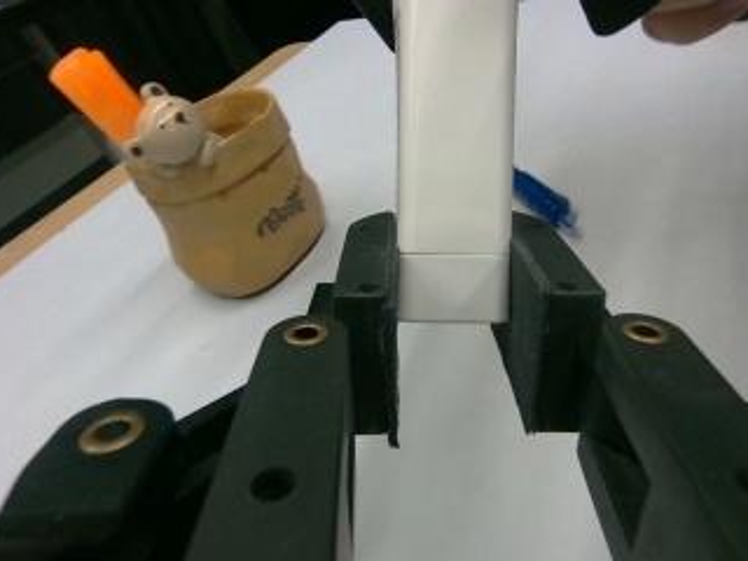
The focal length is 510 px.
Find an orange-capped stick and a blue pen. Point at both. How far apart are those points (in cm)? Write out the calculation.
Orange-capped stick: at (87, 78), depth: about 20.4 cm
Blue pen: at (548, 204), depth: about 24.6 cm
Gap across the image: about 20.3 cm
Depth gap = 24.6 - 20.4 = 4.2 cm
Total distance = sqrt(gap across the image^2 + depth gap^2) = sqrt(20.3^2 + 4.2^2) = 20.7 cm
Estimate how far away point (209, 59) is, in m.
2.432
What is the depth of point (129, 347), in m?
0.260
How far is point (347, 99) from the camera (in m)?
0.427
